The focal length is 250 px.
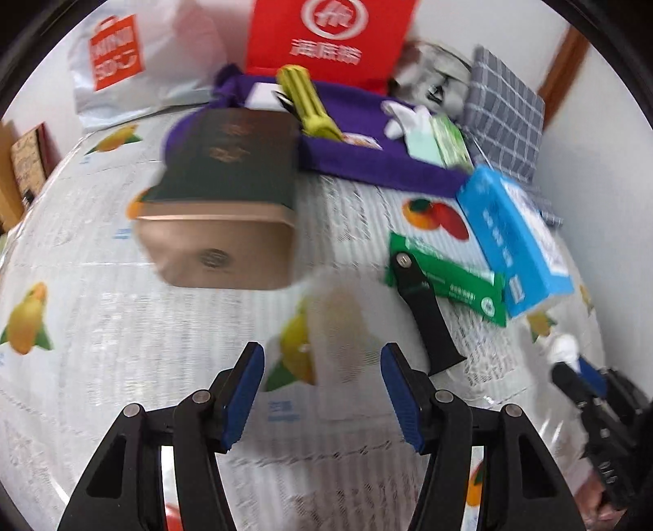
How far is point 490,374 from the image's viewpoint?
154mm

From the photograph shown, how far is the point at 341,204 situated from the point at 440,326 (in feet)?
0.41

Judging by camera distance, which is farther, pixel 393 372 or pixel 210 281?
pixel 210 281

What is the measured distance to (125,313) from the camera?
0.399 feet

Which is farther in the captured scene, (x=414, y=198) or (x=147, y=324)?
(x=414, y=198)

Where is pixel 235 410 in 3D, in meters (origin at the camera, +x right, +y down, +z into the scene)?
(-0.029, 0.042, 0.073)

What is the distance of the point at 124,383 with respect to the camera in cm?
10.2

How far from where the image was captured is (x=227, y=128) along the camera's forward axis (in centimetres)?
12.9

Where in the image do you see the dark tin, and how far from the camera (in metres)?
[229,163], 0.112 metres

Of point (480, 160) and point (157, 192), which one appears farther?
point (480, 160)

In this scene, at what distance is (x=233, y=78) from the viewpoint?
0.25 meters

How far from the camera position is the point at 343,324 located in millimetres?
151

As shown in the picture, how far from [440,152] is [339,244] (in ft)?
0.61

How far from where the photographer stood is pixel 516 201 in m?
0.19

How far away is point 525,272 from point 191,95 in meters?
0.43

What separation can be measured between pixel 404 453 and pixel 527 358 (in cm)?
15.4

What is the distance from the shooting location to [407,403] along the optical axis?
0.254 ft

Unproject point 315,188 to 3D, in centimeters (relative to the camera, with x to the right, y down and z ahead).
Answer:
(-0.6, -8.3, 20.7)
